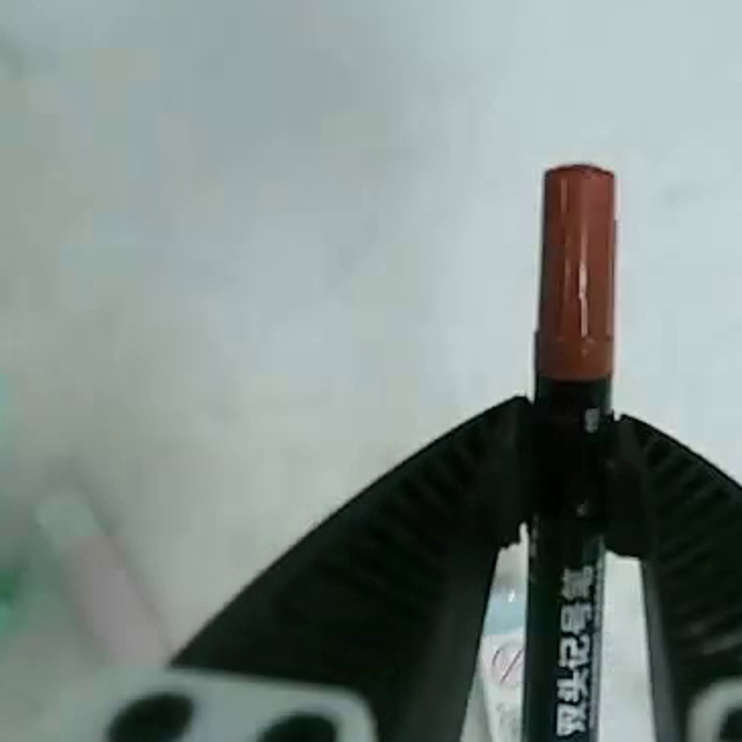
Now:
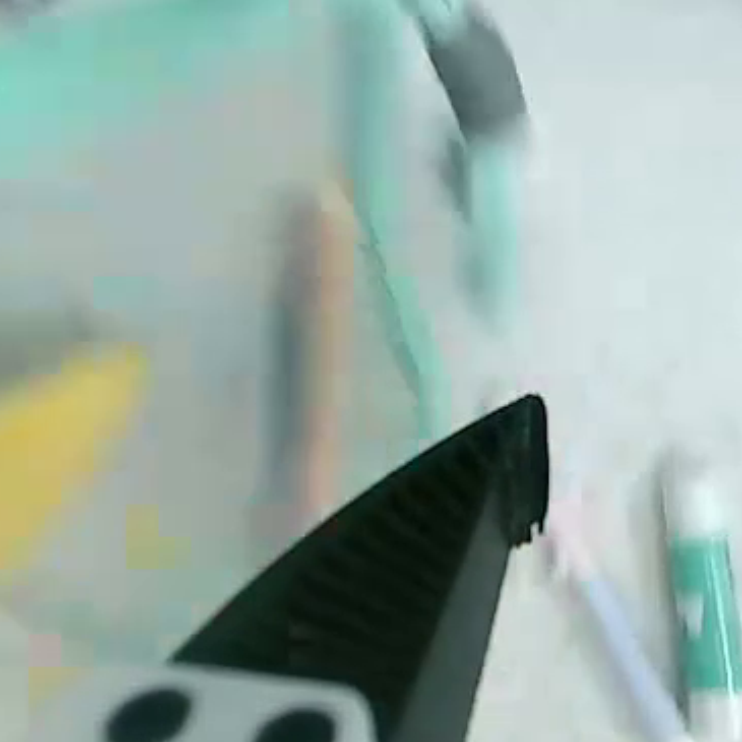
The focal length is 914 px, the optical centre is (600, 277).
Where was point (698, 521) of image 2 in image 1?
hidden
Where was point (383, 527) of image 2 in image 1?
on the gripper
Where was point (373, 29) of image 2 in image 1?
out of view
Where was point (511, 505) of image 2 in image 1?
on the gripper
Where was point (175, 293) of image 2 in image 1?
out of view
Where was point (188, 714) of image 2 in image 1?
on the gripper
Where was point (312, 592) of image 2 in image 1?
on the gripper
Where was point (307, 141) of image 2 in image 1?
out of view
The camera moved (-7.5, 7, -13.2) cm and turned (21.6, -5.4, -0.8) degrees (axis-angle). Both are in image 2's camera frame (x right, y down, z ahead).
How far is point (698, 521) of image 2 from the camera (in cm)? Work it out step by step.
Same point in image 1: hidden, so can't triangulate
Depth by eye ≈ 33.0 cm
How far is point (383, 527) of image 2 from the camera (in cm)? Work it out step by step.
Same point in image 1: it moves with the camera, so can't triangulate
Depth by eye ≈ 10.3 cm
